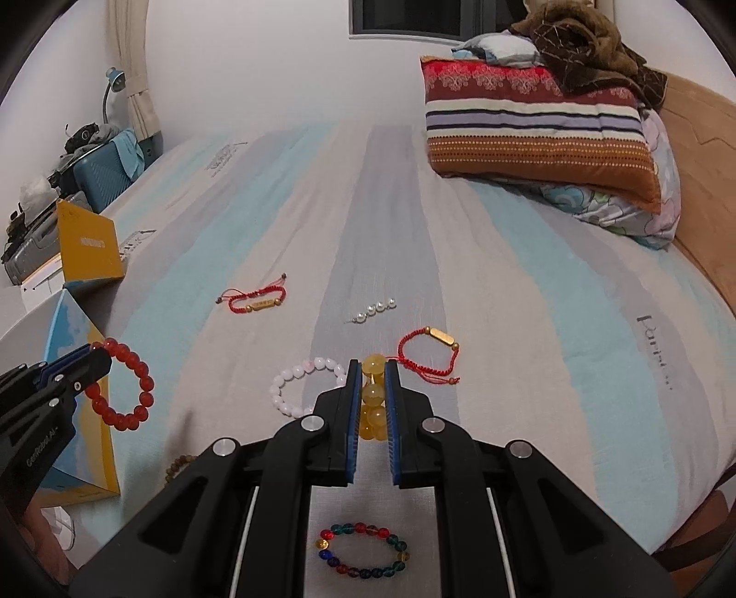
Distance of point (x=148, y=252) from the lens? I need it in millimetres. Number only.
445
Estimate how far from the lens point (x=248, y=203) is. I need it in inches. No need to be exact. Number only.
23
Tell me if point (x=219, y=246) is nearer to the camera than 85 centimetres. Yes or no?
Yes.
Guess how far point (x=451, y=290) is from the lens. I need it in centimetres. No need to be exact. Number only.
36
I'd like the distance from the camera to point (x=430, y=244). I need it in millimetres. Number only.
450
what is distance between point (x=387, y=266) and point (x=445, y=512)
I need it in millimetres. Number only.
368
